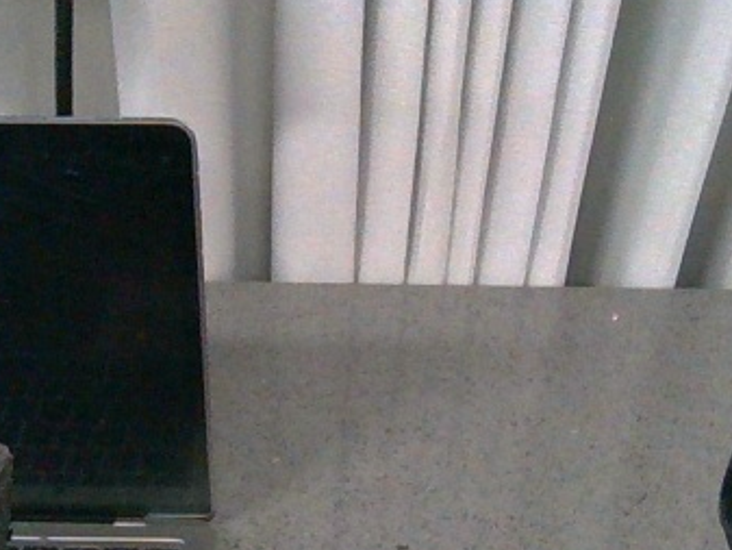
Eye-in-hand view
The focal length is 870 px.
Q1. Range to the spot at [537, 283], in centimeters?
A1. That's 64.9 centimeters.

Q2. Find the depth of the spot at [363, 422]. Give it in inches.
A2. About 19.8 inches from the camera.

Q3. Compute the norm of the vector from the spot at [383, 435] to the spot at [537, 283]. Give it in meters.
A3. Around 0.211 meters.

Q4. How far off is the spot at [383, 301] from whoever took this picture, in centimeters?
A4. Approximately 61.4 centimeters.

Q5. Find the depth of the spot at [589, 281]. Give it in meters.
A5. It's roughly 0.682 meters from the lens.

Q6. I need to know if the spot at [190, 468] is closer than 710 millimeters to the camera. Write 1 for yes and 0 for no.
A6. 1

